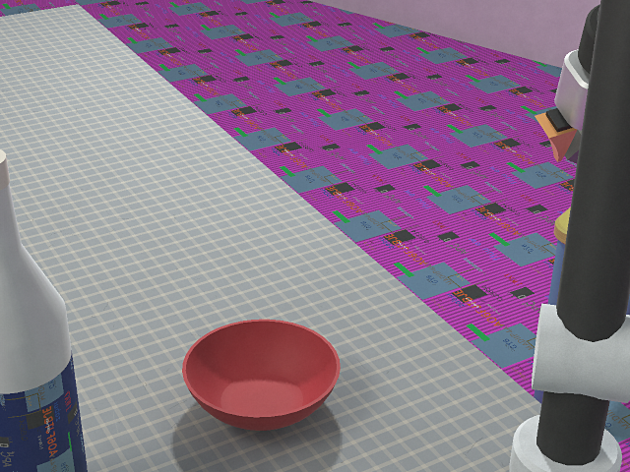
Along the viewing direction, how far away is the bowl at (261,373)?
938 mm
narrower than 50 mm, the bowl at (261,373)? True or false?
False
